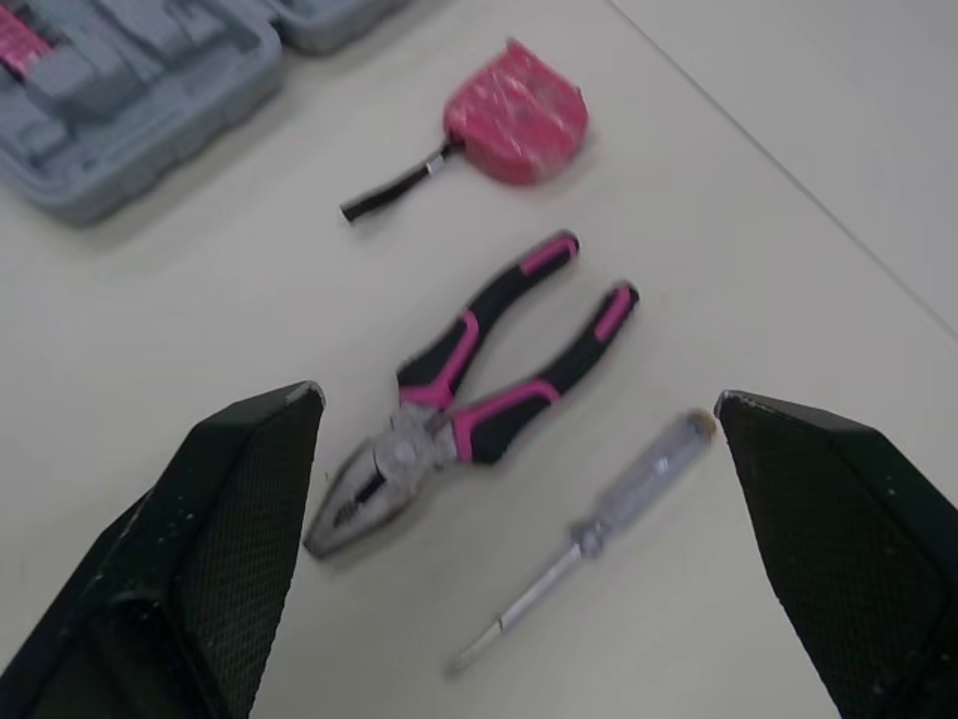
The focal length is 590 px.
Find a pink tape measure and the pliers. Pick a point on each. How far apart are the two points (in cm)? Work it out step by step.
Pink tape measure: pixel (517, 120), depth ~ 24.8 cm
Pliers: pixel (430, 435), depth ~ 20.8 cm
Difference in the image plane ~ 13.3 cm
Depth difference = 24.8 - 20.8 = 4.0 cm
Total distance = sqrt(difference in the image plane**2 + depth difference**2) = sqrt(13.3**2 + 4.0**2) = 13.9 cm
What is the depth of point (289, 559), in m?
0.09
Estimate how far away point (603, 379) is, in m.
0.23
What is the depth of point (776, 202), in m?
0.26
